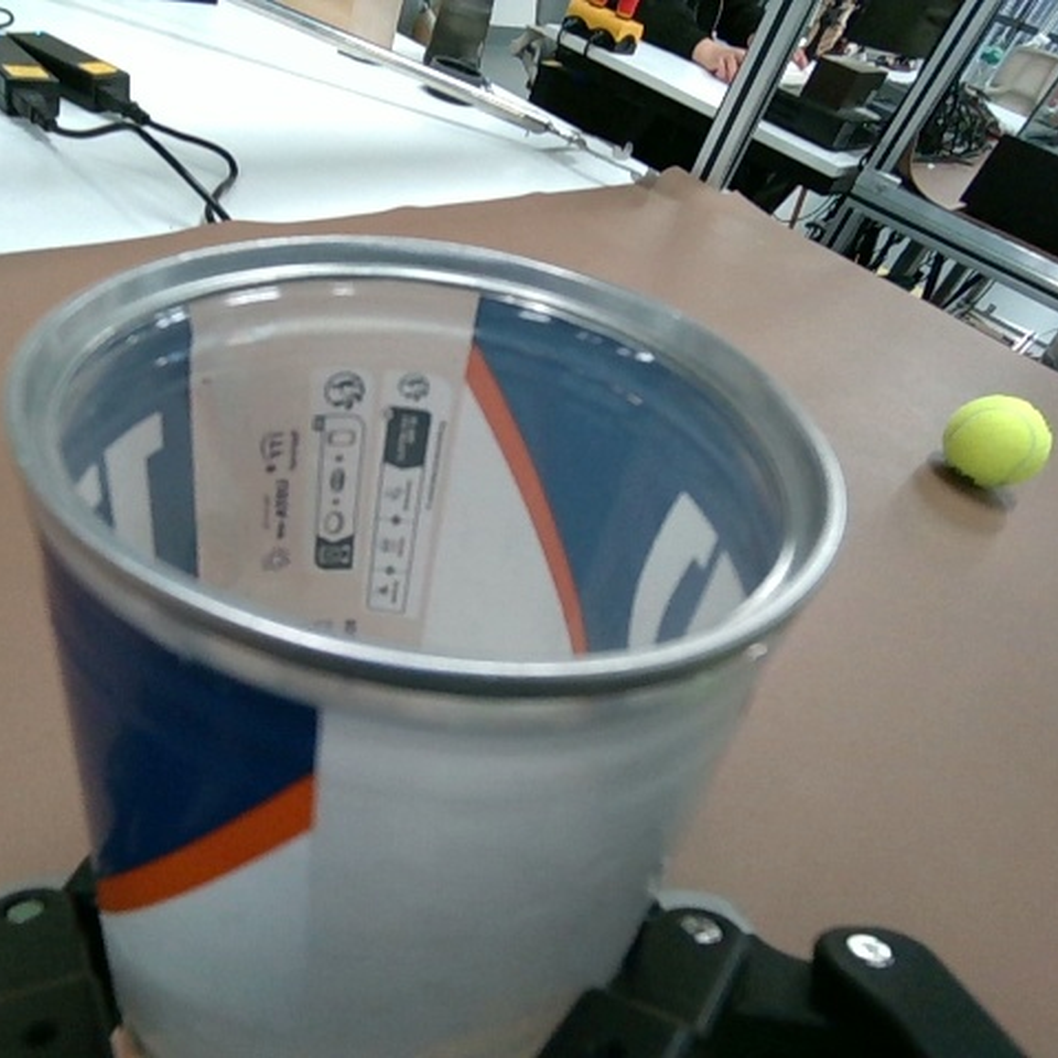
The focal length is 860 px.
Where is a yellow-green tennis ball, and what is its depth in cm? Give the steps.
Location: (995, 435)
Endpoints: (997, 395), (997, 486)
Size in the image = 486 − 395 = 91 px
Real size ≈ 6.5 cm
Depth = focal length × real size ÷ size in the image = 860 × 6.5 ÷ 91 = 61.4 cm
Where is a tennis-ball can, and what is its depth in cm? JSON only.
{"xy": [437, 541], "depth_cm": 16.6}
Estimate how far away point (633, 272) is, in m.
0.773
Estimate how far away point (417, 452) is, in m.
0.157
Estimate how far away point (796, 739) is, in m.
0.383
